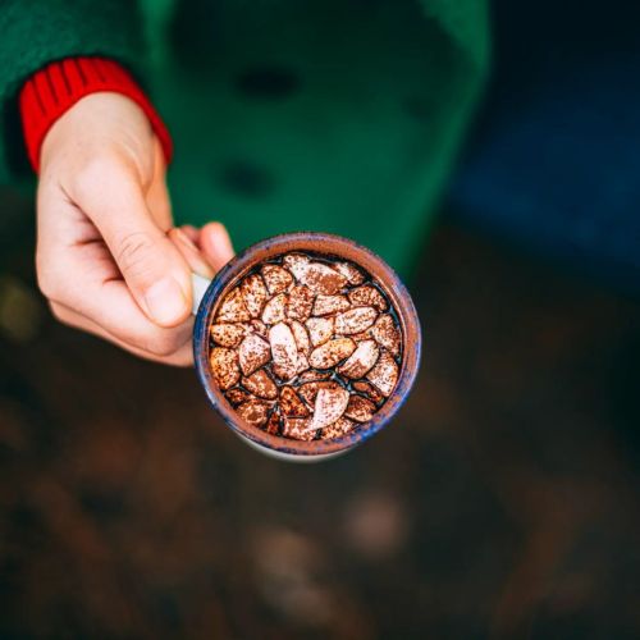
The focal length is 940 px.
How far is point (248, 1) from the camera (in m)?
0.504
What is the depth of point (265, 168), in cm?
55.7
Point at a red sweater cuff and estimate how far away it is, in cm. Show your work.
Pixel: (72, 90)
Endpoints: (19, 101), (145, 95)
Apparent span = √((145 − 19)² + (101 − 95)²) = 126 px
Physical span ≈ 5.9 cm
Distance from the camera = focal length × physical span ÷ apparent span = 940 × 5.9 ÷ 126 = 44.0 cm
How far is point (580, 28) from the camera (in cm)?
53.8
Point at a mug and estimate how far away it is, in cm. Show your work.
Pixel: (330, 250)
Endpoints: (246, 250), (369, 437)
Apparent span = √((369 − 246)² + (437 − 250)²) = 224 px
Physical span ≈ 9.3 cm
Distance from the camera = focal length × physical span ÷ apparent span = 940 × 9.3 ÷ 224 = 39.0 cm
